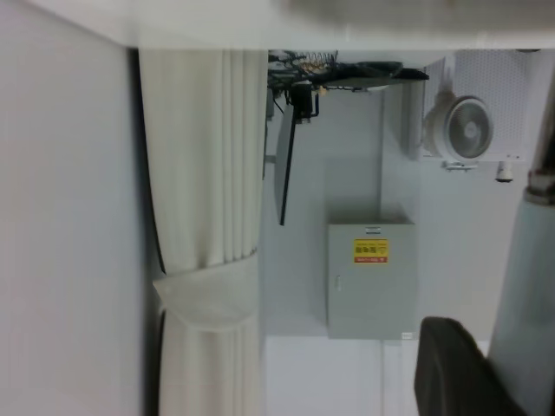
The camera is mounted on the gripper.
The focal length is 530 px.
Can you measure the surface at (201,120) to the surface at (412,281)?
[1] 2963 millimeters [2] 1782 millimeters
[1]
Can you measure the surface at (503,90) to the surface at (40,167)?
[1] 2952 millimeters [2] 6327 millimeters
[1]
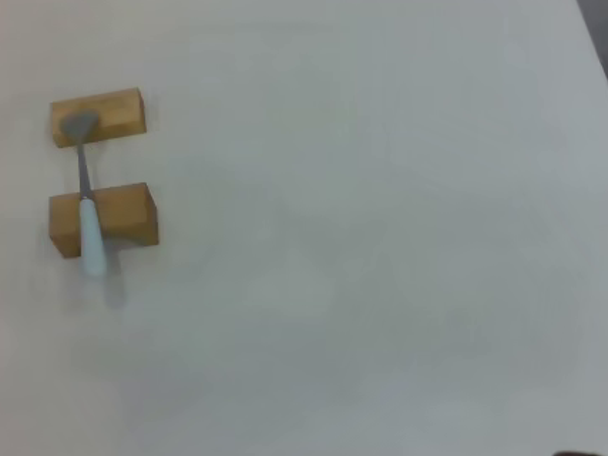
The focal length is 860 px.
Can you measure the surface at (10,63) to the surface at (558,402)?
[1] 922 millimeters [2] 108 millimeters [3] 221 millimeters [4] 452 millimeters
[4]
Can you measure the surface at (278,325) to the surface at (481,432)?
[1] 83 millimeters [2] 135 millimeters
[2]
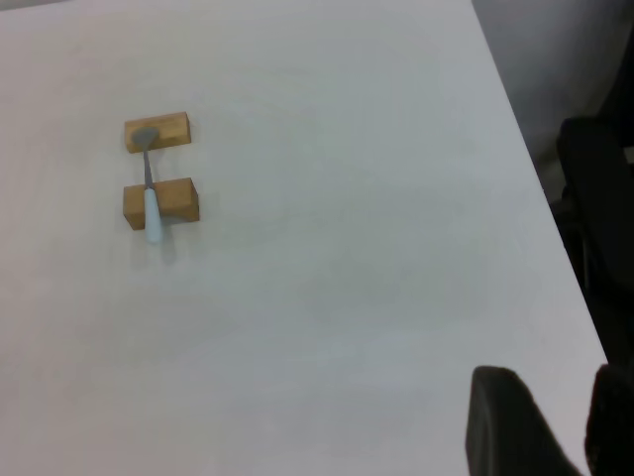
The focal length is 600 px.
Can you measure the surface at (381,158) to the surface at (150,346)?
[1] 184 millimeters [2] 122 millimeters [3] 276 millimeters [4] 82 millimeters
[3]
Can you measure the surface at (380,281) to the surface at (255,434)?
[1] 344 millimeters [2] 164 millimeters
[2]
